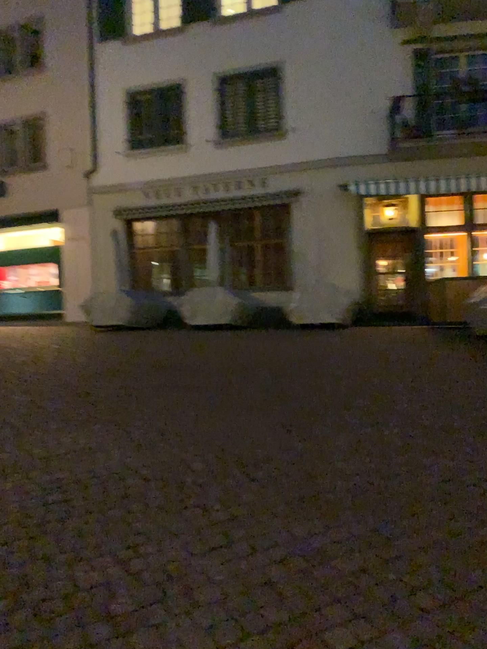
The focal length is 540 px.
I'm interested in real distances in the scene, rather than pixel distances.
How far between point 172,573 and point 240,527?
0.46m

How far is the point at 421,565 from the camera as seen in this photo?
7.18 ft

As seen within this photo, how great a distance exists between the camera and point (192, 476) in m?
3.20

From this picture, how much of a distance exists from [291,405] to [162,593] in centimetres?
278

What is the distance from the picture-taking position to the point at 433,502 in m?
2.75

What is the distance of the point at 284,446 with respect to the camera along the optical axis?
3699mm

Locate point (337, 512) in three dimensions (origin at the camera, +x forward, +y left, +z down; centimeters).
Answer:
(268, -47, 97)

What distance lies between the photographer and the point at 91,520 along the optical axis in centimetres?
268

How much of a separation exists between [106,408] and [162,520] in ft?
7.76

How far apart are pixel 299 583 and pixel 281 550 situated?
252mm

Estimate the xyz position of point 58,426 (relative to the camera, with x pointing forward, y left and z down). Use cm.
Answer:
(438, 149, 88)

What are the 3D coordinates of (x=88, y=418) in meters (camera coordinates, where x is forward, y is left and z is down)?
(4.57, 1.30, 0.85)

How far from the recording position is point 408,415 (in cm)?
431

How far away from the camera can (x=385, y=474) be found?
10.3 ft

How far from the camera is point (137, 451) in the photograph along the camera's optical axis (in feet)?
12.1

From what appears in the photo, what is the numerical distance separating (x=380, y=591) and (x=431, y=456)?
1.53 meters

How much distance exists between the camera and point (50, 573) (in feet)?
7.33
